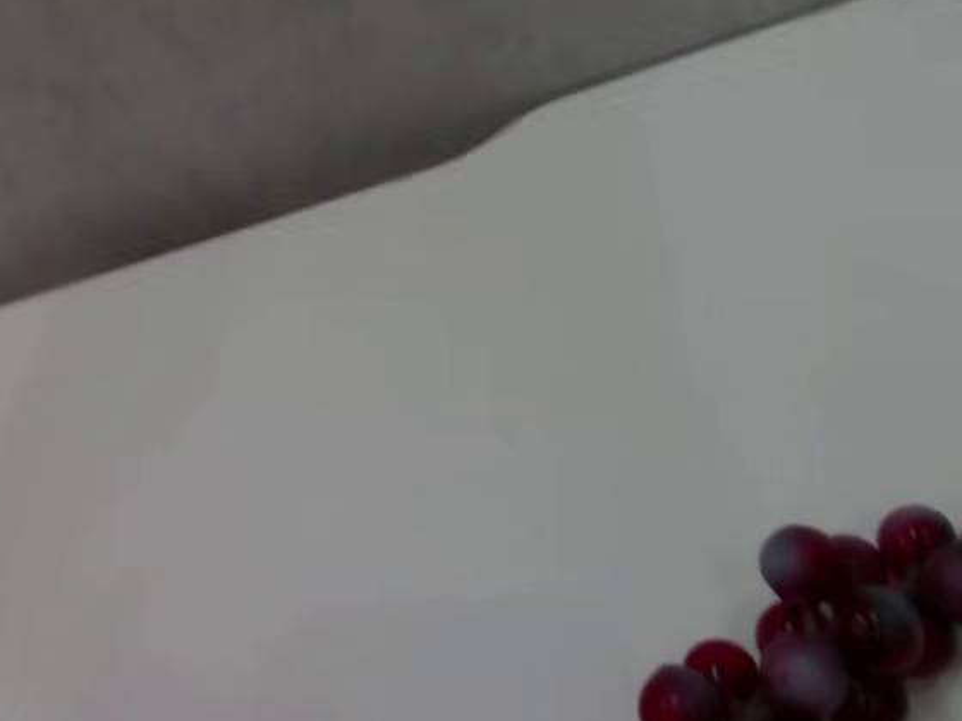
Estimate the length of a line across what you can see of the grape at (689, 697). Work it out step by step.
True span ≈ 1.8 cm
Endpoints: (639, 697), (718, 697)
Span in pixels = 718 - 639 = 79 px
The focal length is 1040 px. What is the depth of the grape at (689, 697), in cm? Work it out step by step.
Depth = focal length × true span / span in pixels = 1040 × 1.8 / 79 = 23.7 cm
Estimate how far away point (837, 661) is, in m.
0.241
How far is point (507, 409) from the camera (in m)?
0.389
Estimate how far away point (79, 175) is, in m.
0.570
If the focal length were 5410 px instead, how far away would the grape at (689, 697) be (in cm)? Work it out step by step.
Depth = focal length × true span / span in pixels = 5410 × 1.8 / 79 = 123.3 cm
